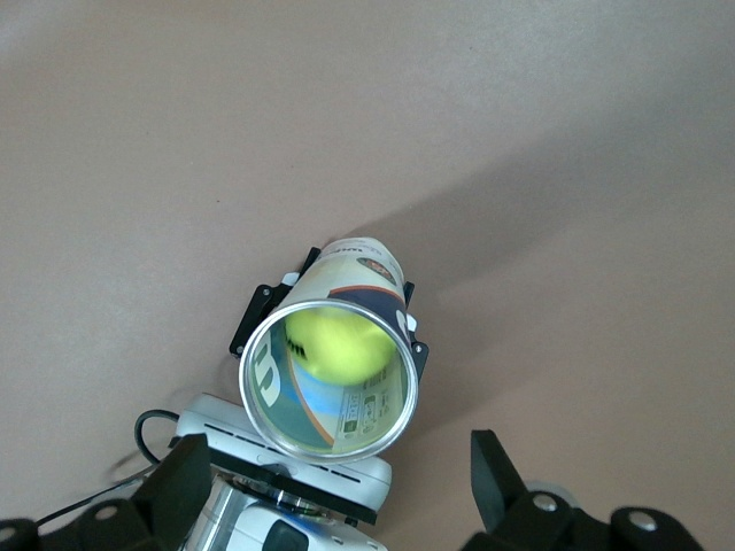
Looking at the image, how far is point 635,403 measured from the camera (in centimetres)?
40.3

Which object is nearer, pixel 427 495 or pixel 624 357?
pixel 624 357

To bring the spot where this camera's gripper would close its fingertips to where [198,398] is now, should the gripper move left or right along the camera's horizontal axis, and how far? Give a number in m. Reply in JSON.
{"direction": "left", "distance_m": 0.092}

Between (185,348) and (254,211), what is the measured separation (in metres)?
0.143

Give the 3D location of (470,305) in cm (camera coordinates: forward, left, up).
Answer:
(38.8, -8.7, -2.5)

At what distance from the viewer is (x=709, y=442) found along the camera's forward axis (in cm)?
40.9

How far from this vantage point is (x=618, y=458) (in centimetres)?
41.7

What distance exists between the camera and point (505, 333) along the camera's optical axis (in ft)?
1.288

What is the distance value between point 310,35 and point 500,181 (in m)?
0.190

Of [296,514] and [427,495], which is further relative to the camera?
[427,495]

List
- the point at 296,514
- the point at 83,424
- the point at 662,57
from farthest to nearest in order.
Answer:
the point at 83,424 → the point at 662,57 → the point at 296,514

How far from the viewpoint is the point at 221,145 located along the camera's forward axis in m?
0.365

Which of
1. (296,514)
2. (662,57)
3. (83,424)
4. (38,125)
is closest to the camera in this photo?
(296,514)

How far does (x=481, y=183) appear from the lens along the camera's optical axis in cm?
36.4

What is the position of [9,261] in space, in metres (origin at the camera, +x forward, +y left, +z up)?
(0.391, 0.320, 0.014)

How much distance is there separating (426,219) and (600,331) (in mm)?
183

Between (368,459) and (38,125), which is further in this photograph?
(38,125)

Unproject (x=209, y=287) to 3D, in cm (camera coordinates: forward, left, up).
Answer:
(39.2, 14.2, -0.9)

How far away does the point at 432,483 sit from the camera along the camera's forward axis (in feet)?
1.408

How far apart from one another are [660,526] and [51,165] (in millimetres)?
458

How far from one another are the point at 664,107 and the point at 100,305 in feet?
1.652

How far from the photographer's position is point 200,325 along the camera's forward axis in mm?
400

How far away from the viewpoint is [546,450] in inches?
16.42

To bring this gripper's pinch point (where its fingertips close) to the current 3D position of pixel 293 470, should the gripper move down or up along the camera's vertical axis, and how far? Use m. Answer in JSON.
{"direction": "down", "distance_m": 0.047}

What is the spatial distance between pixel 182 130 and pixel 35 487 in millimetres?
386

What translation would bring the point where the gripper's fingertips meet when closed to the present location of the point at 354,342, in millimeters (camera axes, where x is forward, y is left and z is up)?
(66, -3, 26)

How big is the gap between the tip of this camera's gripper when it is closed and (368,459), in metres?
0.098
